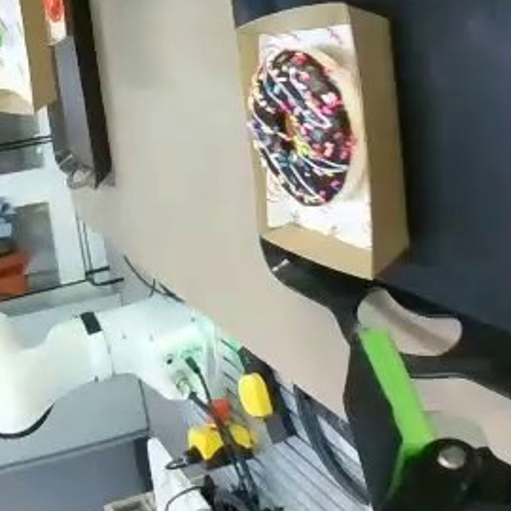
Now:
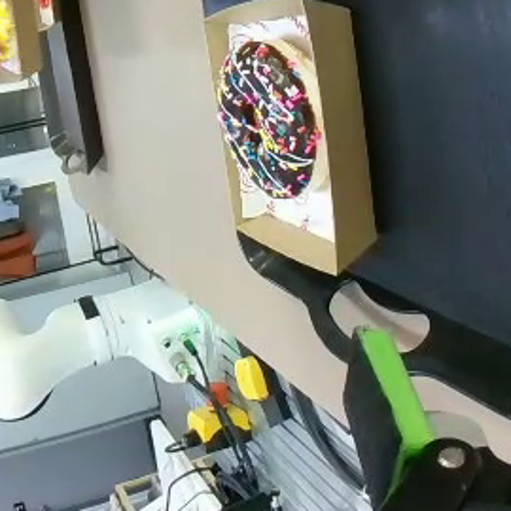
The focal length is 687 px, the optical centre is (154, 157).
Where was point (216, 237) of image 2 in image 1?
[233, 248]
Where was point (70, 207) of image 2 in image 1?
[65, 226]
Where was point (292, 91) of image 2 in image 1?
[329, 98]
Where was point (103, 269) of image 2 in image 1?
[94, 290]
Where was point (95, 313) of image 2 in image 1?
[97, 328]
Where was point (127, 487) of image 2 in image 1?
[116, 507]
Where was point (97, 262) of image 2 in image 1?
[88, 282]
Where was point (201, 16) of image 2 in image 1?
[232, 26]
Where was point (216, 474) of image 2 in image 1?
[216, 491]
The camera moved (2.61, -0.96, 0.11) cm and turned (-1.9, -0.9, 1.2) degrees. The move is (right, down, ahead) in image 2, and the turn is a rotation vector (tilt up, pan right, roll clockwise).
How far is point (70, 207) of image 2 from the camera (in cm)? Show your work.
In image 1: (65, 226)
Lens distortion: small
With the camera's turn undone = (65, 226) rotated by (1.9, 0.9, -1.2) degrees = (77, 205)
Parallax in x = 77 - 70 = 7 px, too small to triangulate
Depth by eye ≈ 454.4 cm
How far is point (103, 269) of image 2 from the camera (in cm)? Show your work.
In image 1: (94, 290)
Lens distortion: small
With the camera's turn undone = (94, 290) rotated by (1.9, 0.9, -1.2) degrees = (108, 267)
Parallax in x = 108 - 103 = 5 px, too small to triangulate
Depth by eye ≈ 461.7 cm
